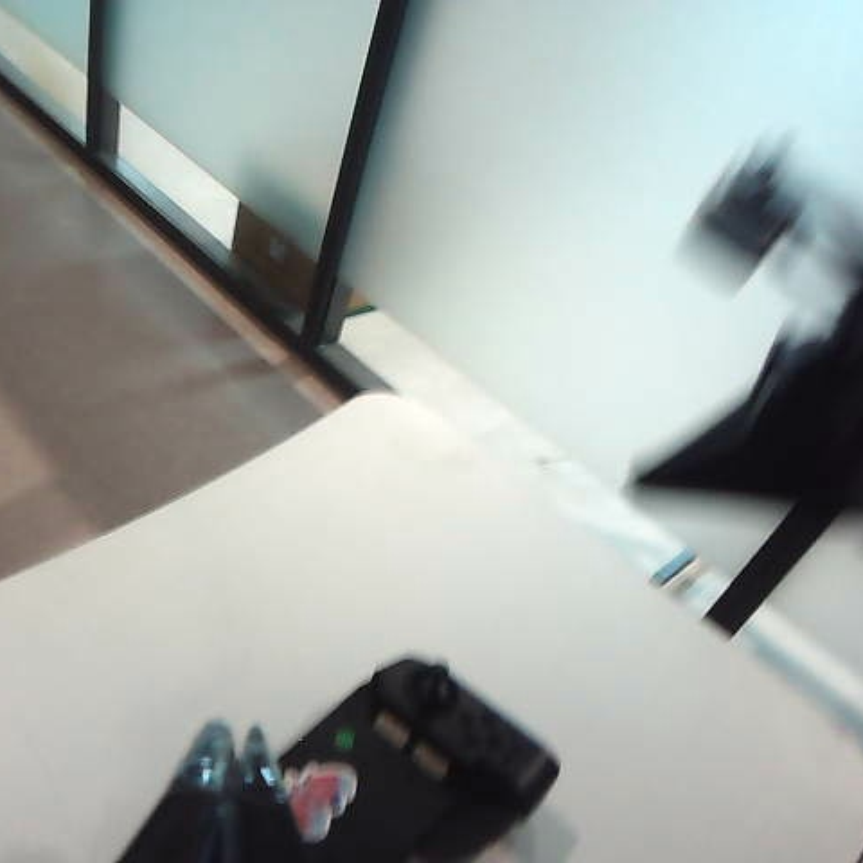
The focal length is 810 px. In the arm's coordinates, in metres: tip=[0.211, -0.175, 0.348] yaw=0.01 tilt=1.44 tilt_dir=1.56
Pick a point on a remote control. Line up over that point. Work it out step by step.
Remote control: pixel (443, 757)
Spot straight below the gripper: below the picture
Offset right in the picture ~ 0.121 m
Offset up in the picture ~ 0.189 m
Picture right, in the arm's axes = (cos(yaw), sin(yaw)) = (cos(0.01), sin(0.01)) = (1.000, 0.010)
Picture up, in the arm's axes = (-sin(yaw), cos(yaw)) = (-0.010, 1.000)
Move = offset right * picture right + offset up * picture up = 0.121 * (1.000, 0.010) + 0.189 * (-0.010, 1.000) = (0.119, 0.190) m
Goal = tip + move = (0.211, -0.175) + (0.119, 0.190) = (0.330, 0.015) m
Length of the move = sqrt(0.119**2 + 0.190**2) = 0.224 m
Already lined up (within 0.02 m)? 0.224 >= 0.02, so no
